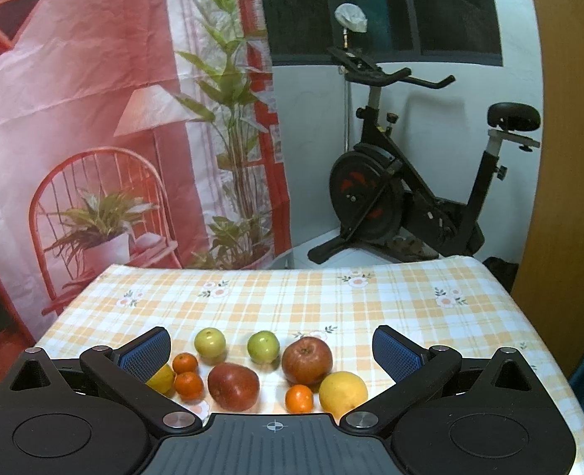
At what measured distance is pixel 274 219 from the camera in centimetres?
120.4

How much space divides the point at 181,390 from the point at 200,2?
1.023 metres

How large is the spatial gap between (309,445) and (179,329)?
0.506 m

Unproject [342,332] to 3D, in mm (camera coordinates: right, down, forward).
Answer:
(80, 145, 461)

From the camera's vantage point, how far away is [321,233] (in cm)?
183.5

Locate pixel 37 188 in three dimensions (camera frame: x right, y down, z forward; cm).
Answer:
(-60.5, -12.9, 55.5)

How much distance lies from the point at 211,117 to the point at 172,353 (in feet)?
2.371

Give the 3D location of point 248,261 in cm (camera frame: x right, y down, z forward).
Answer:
(-16.2, 8.9, 115.3)

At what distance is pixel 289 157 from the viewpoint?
1.602 meters

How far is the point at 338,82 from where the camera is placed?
5.251 ft

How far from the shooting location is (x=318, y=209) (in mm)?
1767

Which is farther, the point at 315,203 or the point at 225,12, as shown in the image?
the point at 315,203

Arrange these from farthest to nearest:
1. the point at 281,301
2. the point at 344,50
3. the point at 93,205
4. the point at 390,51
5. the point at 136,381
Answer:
1. the point at 390,51
2. the point at 344,50
3. the point at 93,205
4. the point at 281,301
5. the point at 136,381

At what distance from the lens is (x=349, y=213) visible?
5.275ft

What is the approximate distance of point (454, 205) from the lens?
1088 mm

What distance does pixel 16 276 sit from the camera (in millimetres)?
543

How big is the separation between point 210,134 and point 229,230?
334mm

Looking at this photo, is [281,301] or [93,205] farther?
[93,205]

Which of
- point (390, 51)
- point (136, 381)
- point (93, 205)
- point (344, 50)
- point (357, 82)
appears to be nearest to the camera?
point (136, 381)

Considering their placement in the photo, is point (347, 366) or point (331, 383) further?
point (347, 366)

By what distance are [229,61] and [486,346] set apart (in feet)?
3.328

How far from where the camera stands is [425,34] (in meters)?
1.255

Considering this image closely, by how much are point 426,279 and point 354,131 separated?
134.2cm
